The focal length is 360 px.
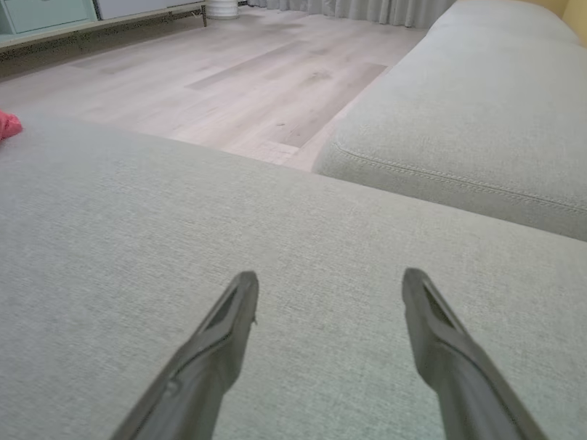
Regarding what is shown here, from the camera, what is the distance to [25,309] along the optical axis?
8.26 inches

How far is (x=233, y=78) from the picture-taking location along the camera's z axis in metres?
1.849

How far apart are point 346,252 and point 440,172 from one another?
263 mm

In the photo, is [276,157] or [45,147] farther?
[276,157]

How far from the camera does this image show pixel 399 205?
0.319 metres

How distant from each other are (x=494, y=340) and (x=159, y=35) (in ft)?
9.506

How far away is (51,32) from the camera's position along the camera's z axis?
1.886m

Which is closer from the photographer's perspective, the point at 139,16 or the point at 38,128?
the point at 38,128

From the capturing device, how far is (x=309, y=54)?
2271 millimetres

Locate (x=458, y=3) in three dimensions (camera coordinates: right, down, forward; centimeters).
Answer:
(85.5, -112.4, 185.7)

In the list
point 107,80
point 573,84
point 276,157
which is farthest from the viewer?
point 107,80

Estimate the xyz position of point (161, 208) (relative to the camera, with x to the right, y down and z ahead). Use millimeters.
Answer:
(-103, -9, 292)

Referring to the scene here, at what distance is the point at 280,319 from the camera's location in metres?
0.199

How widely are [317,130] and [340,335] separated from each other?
1.255 meters

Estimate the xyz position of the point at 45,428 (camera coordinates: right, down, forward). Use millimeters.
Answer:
(-111, 93, 157)

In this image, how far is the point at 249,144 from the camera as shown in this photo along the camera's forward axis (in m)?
1.279

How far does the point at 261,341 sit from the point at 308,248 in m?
0.082

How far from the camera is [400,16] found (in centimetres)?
319.4

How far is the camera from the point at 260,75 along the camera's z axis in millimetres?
1902

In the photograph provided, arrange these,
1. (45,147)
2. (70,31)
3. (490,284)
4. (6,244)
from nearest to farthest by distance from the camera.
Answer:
(490,284)
(6,244)
(45,147)
(70,31)

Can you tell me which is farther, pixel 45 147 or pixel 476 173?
pixel 476 173

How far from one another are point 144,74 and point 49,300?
6.294 ft

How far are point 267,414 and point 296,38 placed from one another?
282.2 centimetres
